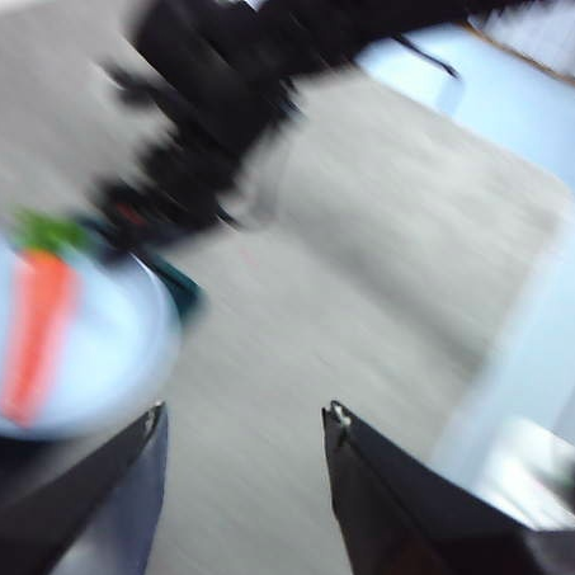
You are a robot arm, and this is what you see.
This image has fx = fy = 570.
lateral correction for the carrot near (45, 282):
left
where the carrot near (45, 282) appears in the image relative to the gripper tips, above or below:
above
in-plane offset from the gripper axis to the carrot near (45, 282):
left: 0.164 m, then down: 0.074 m
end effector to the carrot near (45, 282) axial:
0.329 m
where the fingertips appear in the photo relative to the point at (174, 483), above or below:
above
